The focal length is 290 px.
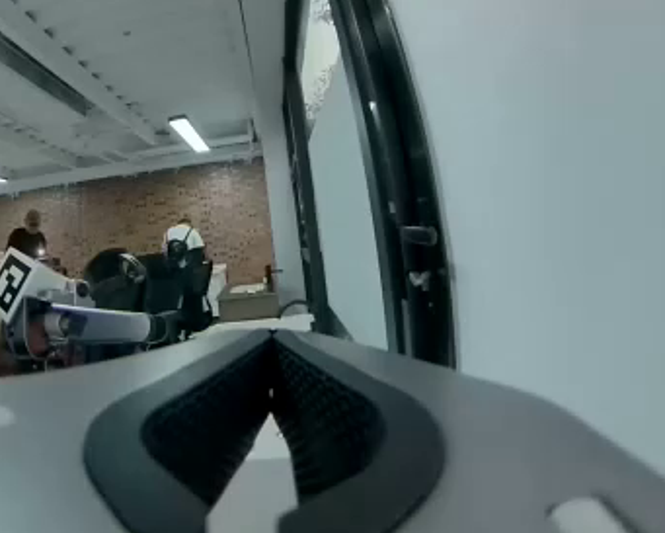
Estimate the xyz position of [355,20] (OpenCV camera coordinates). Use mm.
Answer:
(74, -517, 499)

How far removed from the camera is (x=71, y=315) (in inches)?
8.33

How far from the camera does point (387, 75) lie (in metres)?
0.517

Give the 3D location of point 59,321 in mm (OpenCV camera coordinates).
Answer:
(-244, 66, 206)

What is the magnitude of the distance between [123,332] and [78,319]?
46mm

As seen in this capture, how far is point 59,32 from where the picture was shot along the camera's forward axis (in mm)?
1097

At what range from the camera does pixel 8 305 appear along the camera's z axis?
187 millimetres

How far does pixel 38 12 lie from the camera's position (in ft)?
2.806

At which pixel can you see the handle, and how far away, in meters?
(418, 254), 0.551 meters

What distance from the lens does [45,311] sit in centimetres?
20.5

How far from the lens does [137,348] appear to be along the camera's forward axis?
9.89 inches

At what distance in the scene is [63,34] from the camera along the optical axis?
112.8 centimetres

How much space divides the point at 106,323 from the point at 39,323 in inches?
2.86

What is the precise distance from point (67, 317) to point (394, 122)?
23.36 inches
